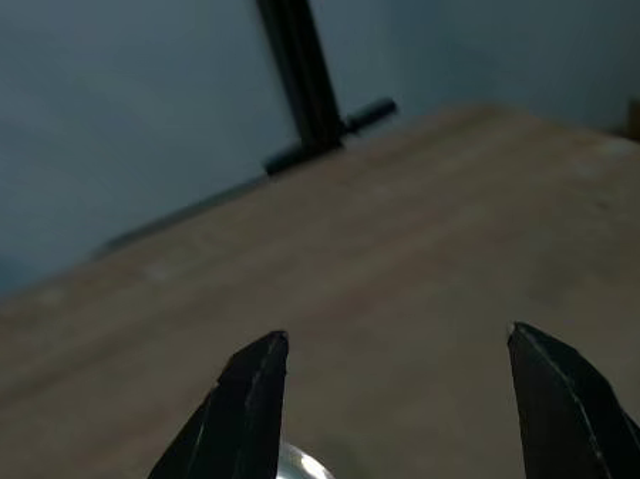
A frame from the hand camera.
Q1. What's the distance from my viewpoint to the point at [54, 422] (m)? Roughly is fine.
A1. 0.34 m

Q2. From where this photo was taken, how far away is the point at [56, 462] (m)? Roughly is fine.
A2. 0.30 m

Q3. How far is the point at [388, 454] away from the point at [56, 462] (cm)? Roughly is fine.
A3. 18 cm

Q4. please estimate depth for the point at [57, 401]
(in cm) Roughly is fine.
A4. 35 cm

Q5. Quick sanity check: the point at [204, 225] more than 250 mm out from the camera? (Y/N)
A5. Y

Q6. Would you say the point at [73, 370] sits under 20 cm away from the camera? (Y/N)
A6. N

